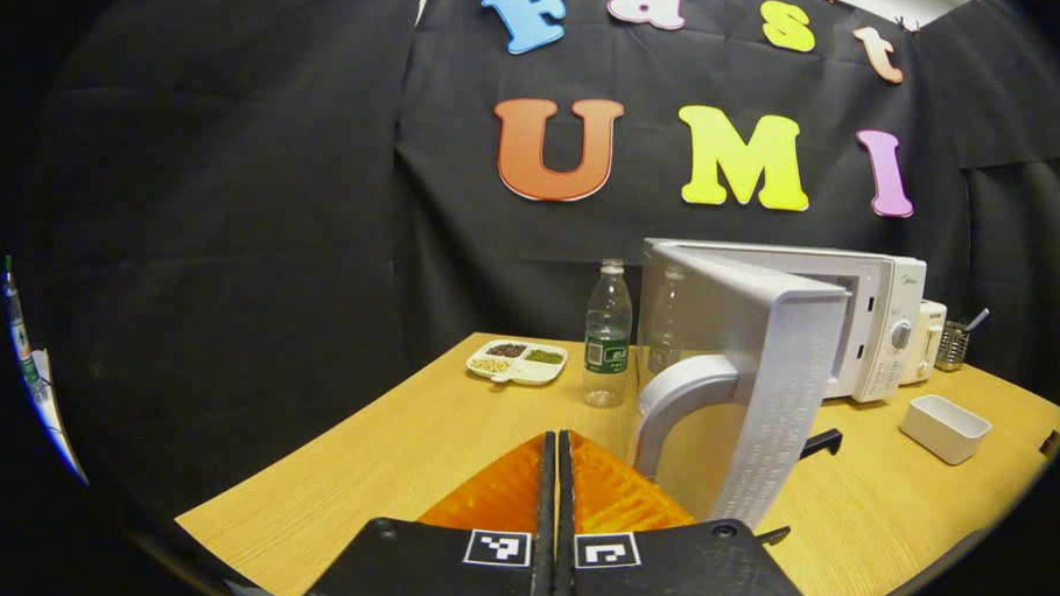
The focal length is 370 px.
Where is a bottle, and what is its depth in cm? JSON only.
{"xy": [609, 331], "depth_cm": 46.1}
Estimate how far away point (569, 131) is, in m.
0.827
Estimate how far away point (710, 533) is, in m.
0.061
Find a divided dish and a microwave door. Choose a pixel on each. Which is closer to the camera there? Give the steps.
Divided dish: at (518, 360), depth ≈ 58.7 cm
Microwave door: at (763, 360), depth ≈ 9.6 cm
Compare the depths: 9.6 < 58.7
Answer: microwave door
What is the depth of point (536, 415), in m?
0.425
